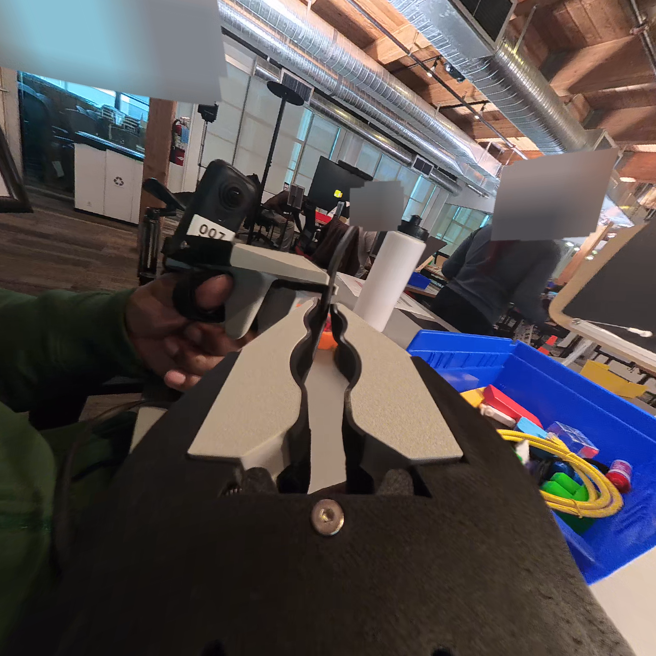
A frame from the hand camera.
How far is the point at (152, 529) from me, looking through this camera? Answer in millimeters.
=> It's roughly 52 mm from the lens.
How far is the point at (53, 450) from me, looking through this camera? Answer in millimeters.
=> It's roughly 218 mm from the lens.
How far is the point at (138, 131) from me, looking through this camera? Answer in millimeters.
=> It's roughly 3673 mm from the lens.
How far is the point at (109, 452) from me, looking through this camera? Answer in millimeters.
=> It's roughly 201 mm from the lens.
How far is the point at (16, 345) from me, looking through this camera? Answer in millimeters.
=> It's roughly 226 mm from the lens.
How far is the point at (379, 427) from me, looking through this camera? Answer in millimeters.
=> It's roughly 71 mm from the lens.
